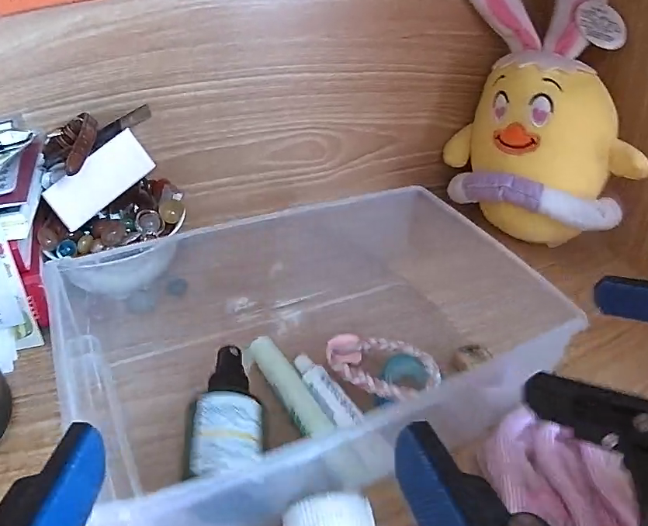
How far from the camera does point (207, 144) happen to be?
0.38 m

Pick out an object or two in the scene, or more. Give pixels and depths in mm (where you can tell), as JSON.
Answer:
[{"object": "clear plastic bin", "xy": [515, 286]}, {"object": "teal ring", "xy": [405, 368]}, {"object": "green spray bottle", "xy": [223, 416], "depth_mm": 201}, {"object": "pale green tube", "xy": [290, 389], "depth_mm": 252}, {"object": "yellow plush chick", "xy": [538, 152], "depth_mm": 370}, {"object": "pink braided band", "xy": [352, 358]}]

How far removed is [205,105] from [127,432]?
25.5 centimetres

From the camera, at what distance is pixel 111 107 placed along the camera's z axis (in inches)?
12.83

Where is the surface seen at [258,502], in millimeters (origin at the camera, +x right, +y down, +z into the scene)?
(-23, 92, 166)

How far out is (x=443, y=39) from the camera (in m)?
0.42

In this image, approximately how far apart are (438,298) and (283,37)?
23.8 cm

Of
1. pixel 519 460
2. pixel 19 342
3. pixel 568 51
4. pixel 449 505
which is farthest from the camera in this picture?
pixel 568 51

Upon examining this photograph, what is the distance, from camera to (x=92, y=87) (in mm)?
311

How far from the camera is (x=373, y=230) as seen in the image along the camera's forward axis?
34.2cm

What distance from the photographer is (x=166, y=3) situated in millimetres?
303

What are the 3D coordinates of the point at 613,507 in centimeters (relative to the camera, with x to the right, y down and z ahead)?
(14.5, 11.0, 17.7)

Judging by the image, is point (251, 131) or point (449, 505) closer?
point (449, 505)

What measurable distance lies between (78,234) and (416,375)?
0.763ft

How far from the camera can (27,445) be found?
0.710ft

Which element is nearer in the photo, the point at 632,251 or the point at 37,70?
the point at 37,70

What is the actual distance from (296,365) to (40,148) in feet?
0.74

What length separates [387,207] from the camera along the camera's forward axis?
0.34 metres
